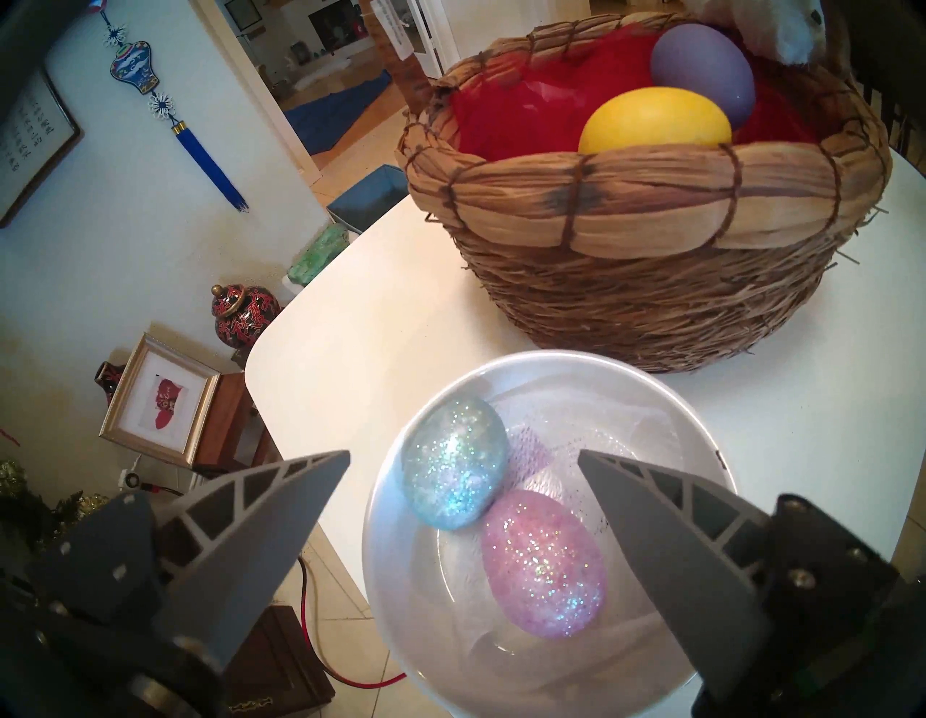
| the glittery pink egg at (541, 559) width across | 0.039 metres |
| the white bowl range from camera | 0.132 metres |
| the glittery blue egg at (454, 455) width, estimated | 0.042 metres |
| range to the glittery pink egg at (541, 559) | 0.111 metres |
